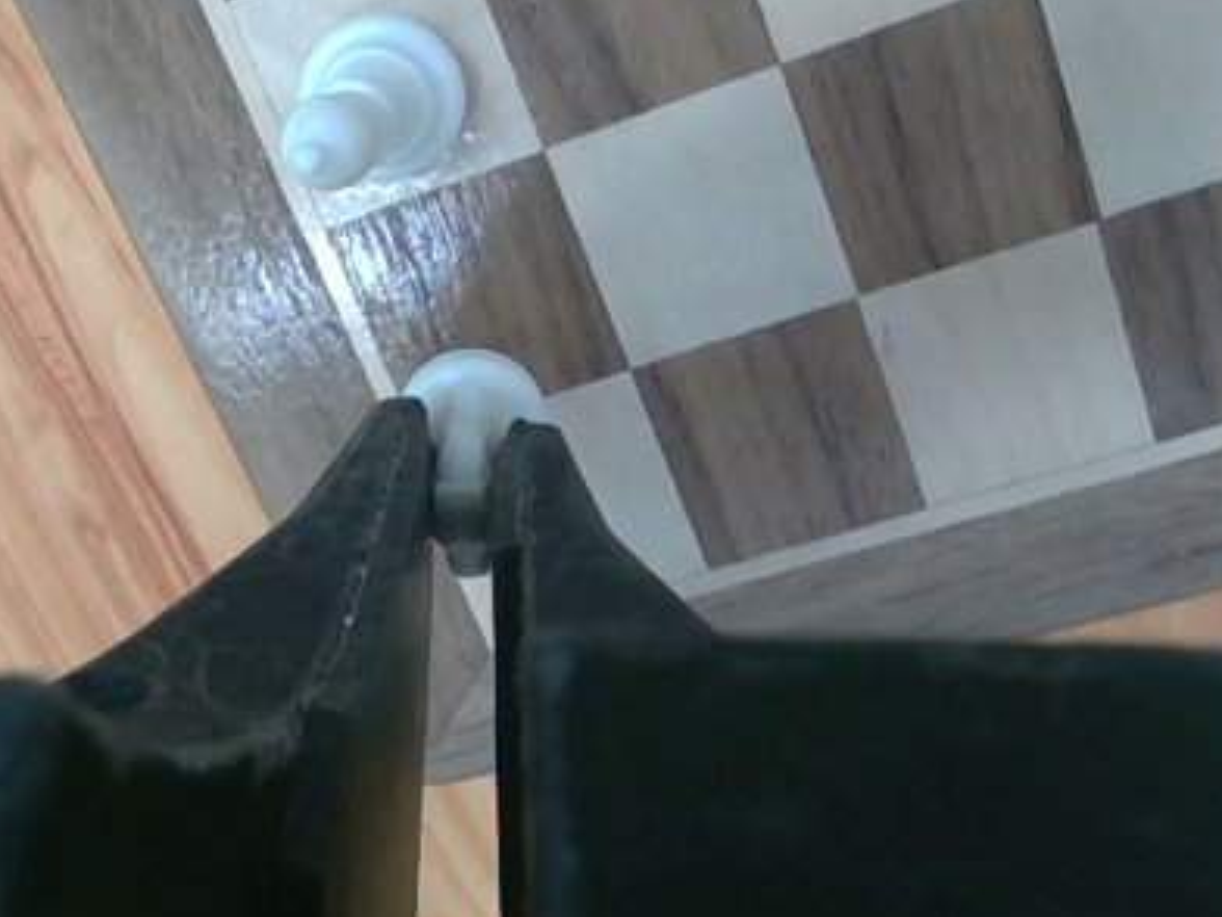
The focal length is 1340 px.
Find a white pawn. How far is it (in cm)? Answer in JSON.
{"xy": [375, 123], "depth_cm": 14.9}
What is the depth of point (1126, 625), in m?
0.20
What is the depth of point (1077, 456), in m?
0.17
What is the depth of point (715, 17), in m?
0.16
